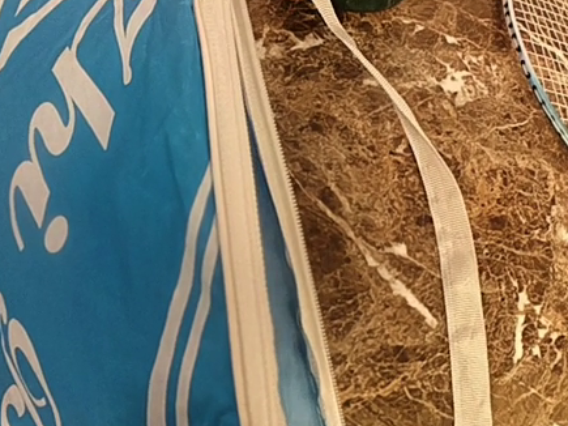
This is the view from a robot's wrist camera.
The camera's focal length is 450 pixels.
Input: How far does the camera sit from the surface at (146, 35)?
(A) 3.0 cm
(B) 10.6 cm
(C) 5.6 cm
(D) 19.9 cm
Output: D
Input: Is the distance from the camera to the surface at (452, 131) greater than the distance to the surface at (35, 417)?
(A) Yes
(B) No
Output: A
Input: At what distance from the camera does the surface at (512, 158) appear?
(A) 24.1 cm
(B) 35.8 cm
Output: A
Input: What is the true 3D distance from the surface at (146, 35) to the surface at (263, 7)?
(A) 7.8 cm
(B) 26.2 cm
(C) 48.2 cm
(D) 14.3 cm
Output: A
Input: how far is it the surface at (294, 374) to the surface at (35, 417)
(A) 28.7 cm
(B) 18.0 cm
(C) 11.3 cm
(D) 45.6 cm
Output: C
